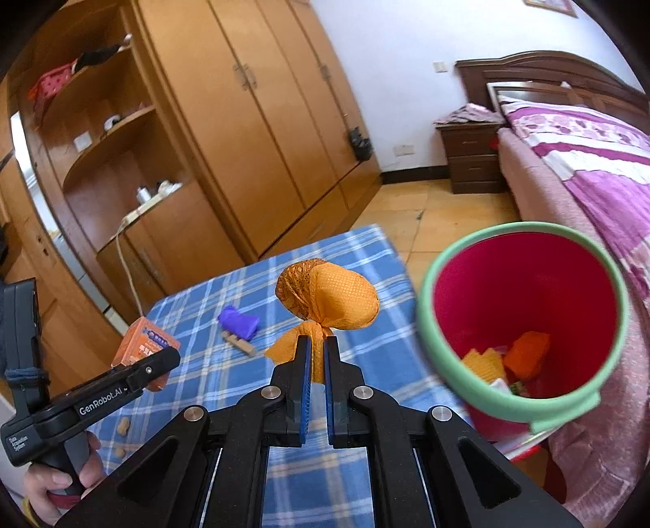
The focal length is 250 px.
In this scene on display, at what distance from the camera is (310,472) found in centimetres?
16.3

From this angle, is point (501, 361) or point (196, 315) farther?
point (196, 315)

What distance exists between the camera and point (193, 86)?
2.165ft

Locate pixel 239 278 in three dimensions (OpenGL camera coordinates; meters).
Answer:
(-0.159, 0.001, -0.481)

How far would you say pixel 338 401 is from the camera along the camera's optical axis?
0.07 meters

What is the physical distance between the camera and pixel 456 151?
1364 millimetres

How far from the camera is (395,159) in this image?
195.8 cm

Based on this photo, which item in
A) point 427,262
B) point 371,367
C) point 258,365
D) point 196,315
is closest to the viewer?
point 371,367

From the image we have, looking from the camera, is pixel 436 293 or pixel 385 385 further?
pixel 436 293

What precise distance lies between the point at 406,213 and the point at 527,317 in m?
1.44

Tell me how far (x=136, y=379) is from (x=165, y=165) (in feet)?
3.44

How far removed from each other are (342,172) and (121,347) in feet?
5.25

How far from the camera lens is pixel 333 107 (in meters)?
1.44

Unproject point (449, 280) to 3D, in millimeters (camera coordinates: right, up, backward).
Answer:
(155, -2, -272)

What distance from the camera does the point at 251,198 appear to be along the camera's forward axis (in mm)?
973

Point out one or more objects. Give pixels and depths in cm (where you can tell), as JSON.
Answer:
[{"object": "purple wad", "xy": [240, 321], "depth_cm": 33.1}, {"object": "wooden clip", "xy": [240, 344], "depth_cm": 31.0}, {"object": "bed", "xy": [601, 171]}, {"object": "wooden wardrobe", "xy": [264, 122], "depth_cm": 98.0}, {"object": "red bin", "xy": [524, 309], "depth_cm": 29.7}]

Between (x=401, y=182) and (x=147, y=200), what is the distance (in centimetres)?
198.6

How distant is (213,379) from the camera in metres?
0.29
